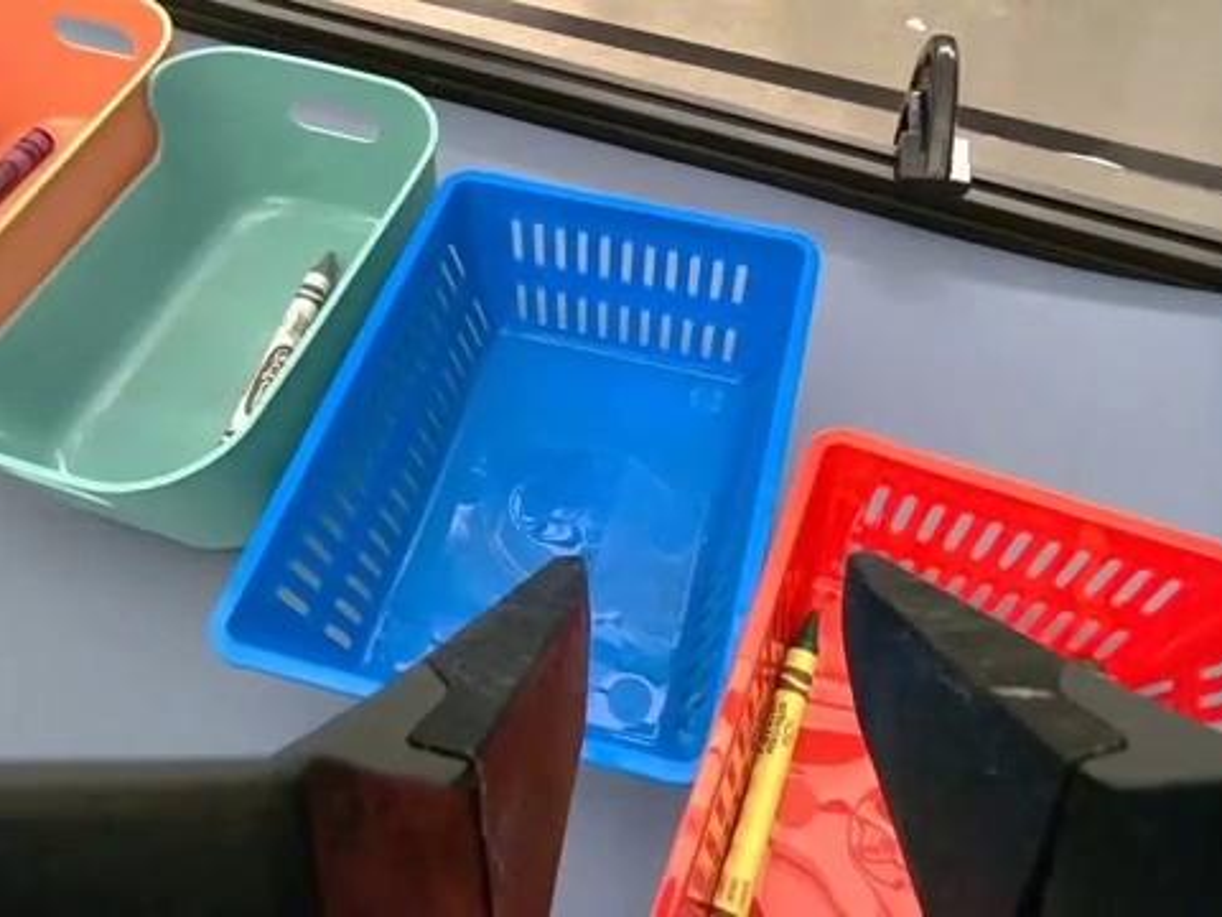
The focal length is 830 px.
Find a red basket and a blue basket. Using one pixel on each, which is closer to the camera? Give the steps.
Red basket: pixel (1144, 599), depth ≈ 20.2 cm
Blue basket: pixel (556, 411), depth ≈ 26.9 cm
Depths: 20.2 < 26.9
Answer: red basket
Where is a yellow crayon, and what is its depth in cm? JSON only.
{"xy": [747, 844], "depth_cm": 19.8}
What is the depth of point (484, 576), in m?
0.241
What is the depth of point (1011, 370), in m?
0.282
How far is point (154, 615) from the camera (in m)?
0.236
